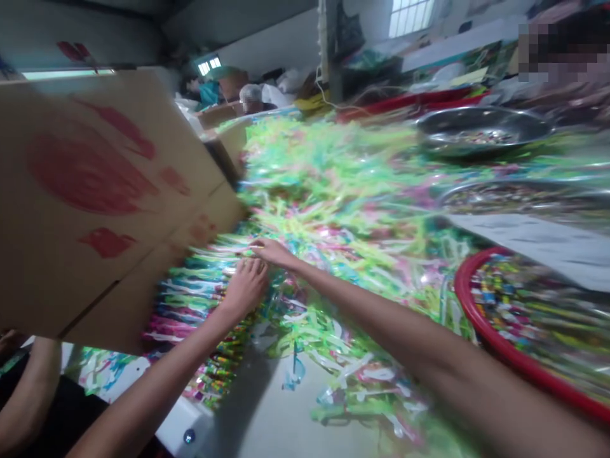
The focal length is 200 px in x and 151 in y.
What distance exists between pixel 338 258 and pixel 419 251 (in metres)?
0.181

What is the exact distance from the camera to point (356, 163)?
83.3cm

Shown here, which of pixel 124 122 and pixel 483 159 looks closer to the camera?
pixel 124 122

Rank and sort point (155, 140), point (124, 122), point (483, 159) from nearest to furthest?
point (124, 122) < point (155, 140) < point (483, 159)

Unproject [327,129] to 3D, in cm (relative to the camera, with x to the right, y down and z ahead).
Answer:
(8.4, -55.6, 90.0)

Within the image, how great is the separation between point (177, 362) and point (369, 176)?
33.08 inches

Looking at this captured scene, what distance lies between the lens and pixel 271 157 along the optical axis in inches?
32.72

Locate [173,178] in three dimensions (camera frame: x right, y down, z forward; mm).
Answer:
(-337, -178, 459)

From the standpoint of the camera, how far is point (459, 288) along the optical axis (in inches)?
16.63

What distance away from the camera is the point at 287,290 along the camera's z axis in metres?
0.525

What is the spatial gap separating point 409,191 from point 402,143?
484 mm

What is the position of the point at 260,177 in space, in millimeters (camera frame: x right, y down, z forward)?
(-183, -279, 802)

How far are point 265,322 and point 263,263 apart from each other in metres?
0.195

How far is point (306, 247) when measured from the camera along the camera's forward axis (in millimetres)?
645

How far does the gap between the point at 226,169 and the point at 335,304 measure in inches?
27.99

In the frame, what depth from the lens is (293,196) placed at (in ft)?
2.731

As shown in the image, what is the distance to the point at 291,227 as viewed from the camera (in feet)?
2.325

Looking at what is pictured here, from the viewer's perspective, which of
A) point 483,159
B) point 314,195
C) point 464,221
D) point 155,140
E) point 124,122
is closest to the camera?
point 124,122

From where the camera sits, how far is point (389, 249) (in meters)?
0.591

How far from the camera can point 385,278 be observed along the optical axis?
0.518 metres

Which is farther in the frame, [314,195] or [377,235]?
[314,195]

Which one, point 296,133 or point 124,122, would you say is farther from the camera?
point 296,133

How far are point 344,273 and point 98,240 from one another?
0.540 meters
